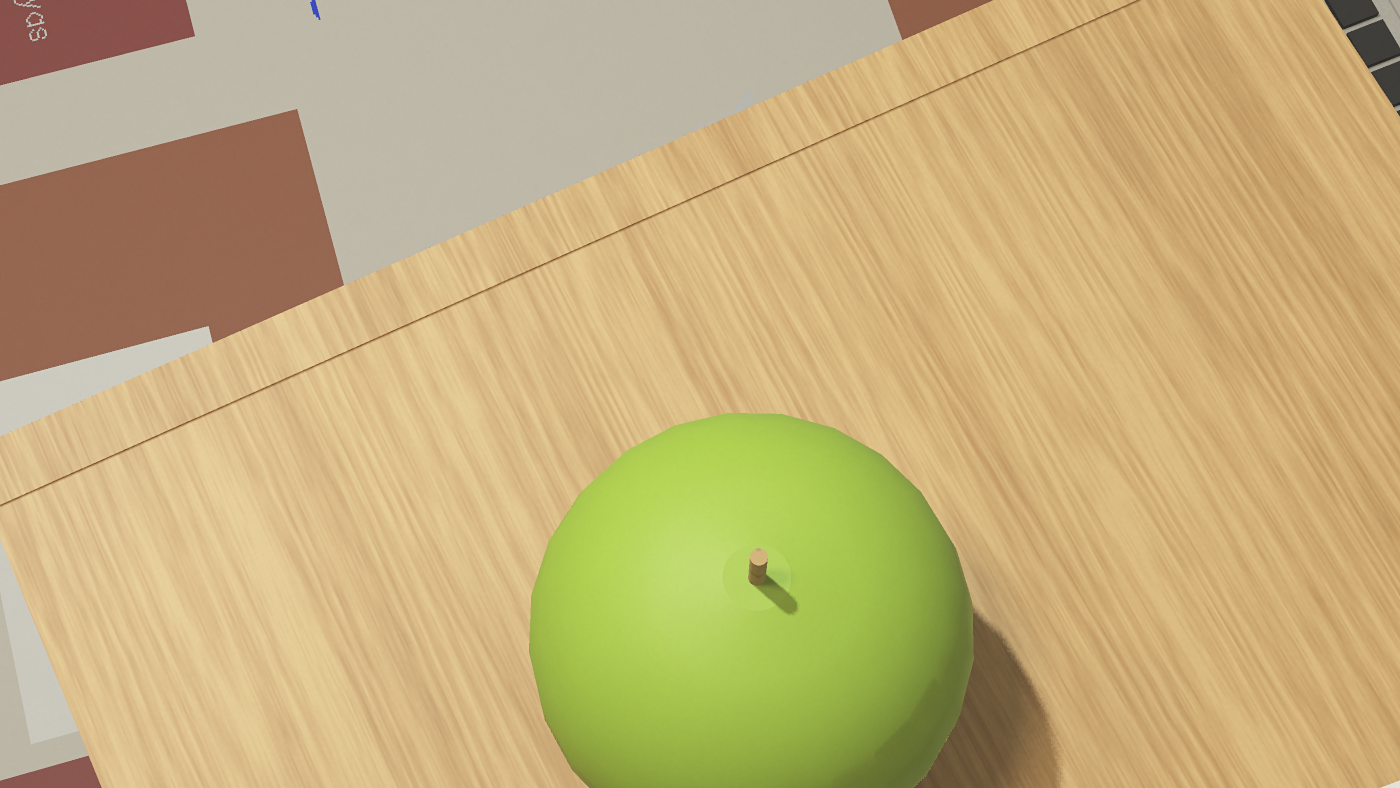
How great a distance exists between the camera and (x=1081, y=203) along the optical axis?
435mm

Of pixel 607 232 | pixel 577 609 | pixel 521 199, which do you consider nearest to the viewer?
pixel 577 609

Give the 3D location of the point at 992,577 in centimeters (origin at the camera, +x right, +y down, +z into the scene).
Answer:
(4.9, 3.1, 41.1)

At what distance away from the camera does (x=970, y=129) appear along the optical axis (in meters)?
0.440

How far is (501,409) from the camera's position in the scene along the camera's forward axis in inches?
16.57

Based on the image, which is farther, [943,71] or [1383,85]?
[1383,85]

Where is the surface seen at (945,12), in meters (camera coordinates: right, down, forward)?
(0.099, -0.154, 0.981)

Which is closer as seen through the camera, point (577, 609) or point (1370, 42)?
point (577, 609)

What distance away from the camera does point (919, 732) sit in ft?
1.163

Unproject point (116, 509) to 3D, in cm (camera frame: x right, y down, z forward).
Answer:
(-9.9, 2.0, 41.4)

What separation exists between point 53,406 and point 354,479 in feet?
1.759

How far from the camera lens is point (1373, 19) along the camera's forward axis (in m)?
0.966

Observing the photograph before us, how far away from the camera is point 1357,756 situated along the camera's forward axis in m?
0.401

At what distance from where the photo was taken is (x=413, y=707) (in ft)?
1.321

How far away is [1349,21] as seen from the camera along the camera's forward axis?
3.155 ft

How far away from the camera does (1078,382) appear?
42.3cm

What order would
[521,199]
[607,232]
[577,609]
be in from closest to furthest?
[577,609]
[607,232]
[521,199]

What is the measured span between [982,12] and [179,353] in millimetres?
543

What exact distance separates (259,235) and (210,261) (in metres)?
0.021

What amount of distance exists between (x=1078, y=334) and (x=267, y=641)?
0.490 ft

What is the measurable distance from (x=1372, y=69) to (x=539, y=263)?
24.12 inches
